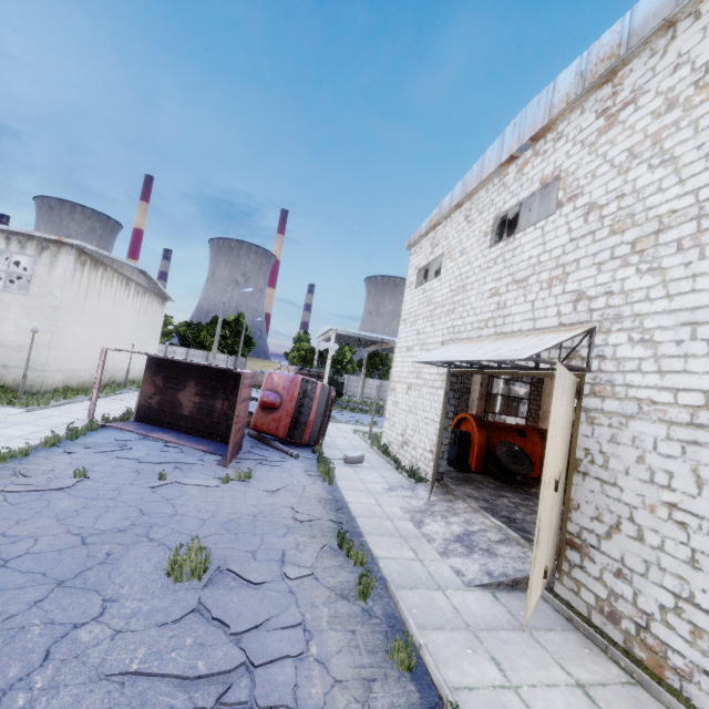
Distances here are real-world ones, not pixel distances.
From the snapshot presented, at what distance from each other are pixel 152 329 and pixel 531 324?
3209 centimetres

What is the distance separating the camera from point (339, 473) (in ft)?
42.4

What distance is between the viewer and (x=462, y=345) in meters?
11.3

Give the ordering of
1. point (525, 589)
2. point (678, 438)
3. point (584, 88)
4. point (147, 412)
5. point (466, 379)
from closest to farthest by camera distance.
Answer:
point (678, 438), point (525, 589), point (584, 88), point (147, 412), point (466, 379)

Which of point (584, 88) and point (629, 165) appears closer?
point (629, 165)

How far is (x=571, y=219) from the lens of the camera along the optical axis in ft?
27.4

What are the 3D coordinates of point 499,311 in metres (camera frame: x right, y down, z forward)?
(4.29, -1.27, 10.53)

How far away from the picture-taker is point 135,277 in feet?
86.9

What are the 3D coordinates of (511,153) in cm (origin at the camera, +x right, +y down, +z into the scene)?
(478, -614, 1082)

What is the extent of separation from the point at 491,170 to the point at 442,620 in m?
12.5

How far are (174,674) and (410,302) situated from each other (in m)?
16.4

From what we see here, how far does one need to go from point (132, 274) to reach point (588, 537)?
29645 mm

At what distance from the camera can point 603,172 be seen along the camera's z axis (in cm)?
768

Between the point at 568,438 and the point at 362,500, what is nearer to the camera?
the point at 568,438

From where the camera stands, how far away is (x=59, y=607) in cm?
460

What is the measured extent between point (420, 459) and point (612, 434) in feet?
27.0

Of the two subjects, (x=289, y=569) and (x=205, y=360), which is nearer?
(x=289, y=569)

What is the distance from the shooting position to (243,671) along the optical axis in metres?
4.10

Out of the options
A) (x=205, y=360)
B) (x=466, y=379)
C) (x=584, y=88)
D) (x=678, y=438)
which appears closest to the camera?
(x=678, y=438)

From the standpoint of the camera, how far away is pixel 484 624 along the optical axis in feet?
18.6

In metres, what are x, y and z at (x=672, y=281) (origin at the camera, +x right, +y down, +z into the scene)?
(5.29, -1.20, 5.89)

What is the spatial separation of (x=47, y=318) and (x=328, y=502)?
1802 cm

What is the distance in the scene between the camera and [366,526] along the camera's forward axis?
8672 mm
